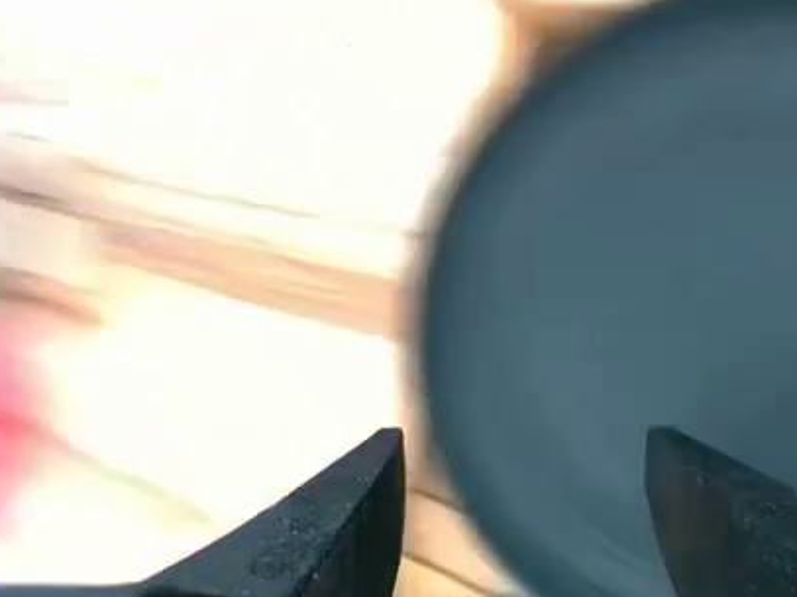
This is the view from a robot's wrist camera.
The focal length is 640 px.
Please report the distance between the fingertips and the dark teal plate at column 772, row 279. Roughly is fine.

My estimate: 12 cm.

